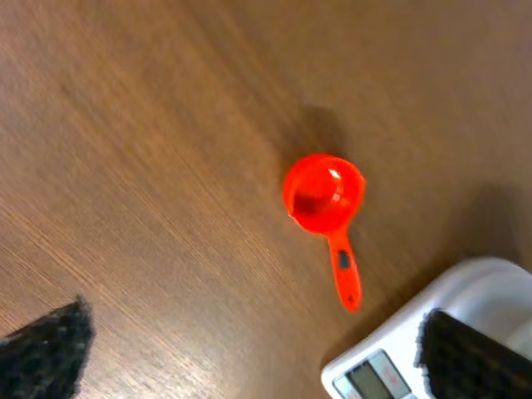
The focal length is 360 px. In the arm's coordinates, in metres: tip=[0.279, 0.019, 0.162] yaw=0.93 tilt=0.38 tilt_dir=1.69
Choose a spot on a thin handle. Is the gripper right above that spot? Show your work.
Thin handle: pixel (346, 275)
Going straight down, the gripper lands at: (194, 198)
Error right in the picture ~ 0.123 m
Error up in the picture ~ -0.070 m
Picture right, in the arm's axes = (cos(yaw), sin(yaw)) = (cos(0.93), sin(0.93)) = (0.598, 0.802)
Picture up, in the arm's axes = (-sin(yaw), cos(yaw)) = (-0.802, 0.598)
Move = error right * picture right + error up * picture up = 0.123 * (0.598, 0.802) + (-0.070) * (-0.802, 0.598) = (0.130, 0.057) m
Target = tip + move = (0.279, 0.019) + (0.130, 0.057) = (0.409, 0.076) m
Distance to move = sqrt(0.130**2 + 0.057**2) = 0.142 m
Lined up (within 0.02 m)? 0.142 >= 0.02, so no
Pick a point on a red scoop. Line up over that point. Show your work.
Red scoop: pixel (324, 183)
Going straight down, the gripper lands at: (194, 198)
Error right in the picture ~ 0.099 m
Error up in the picture ~ 0.010 m
Picture right, in the arm's axes = (cos(yaw), sin(yaw)) = (cos(0.93), sin(0.93)) = (0.598, 0.802)
Picture up, in the arm's axes = (-sin(yaw), cos(yaw)) = (-0.802, 0.598)
Move = error right * picture right + error up * picture up = 0.099 * (0.598, 0.802) + 0.010 * (-0.802, 0.598) = (0.051, 0.085) m
Target = tip + move = (0.279, 0.019) + (0.051, 0.085) = (0.330, 0.104) m
Distance to move = sqrt(0.051**2 + 0.085**2) = 0.099 m
Lined up before the move (within 0.02 m)? 0.099 >= 0.02, so no
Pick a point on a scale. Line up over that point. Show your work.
Scale: pixel (491, 295)
Going straight down, the gripper lands at: (194, 198)
Error right in the picture ~ 0.253 m
Error up in the picture ~ -0.091 m
Picture right, in the arm's axes = (cos(yaw), sin(yaw)) = (cos(0.93), sin(0.93)) = (0.598, 0.802)
Picture up, in the arm's axes = (-sin(yaw), cos(yaw)) = (-0.802, 0.598)
Move = error right * picture right + error up * picture up = 0.253 * (0.598, 0.802) + (-0.091) * (-0.802, 0.598) = (0.224, 0.148) m
Target = tip + move = (0.279, 0.019) + (0.224, 0.148) = (0.503, 0.167) m
Distance to move = sqrt(0.224**2 + 0.148**2) = 0.268 m
Lined up before the move (within 0.02 m)? 0.268 >= 0.02, so no
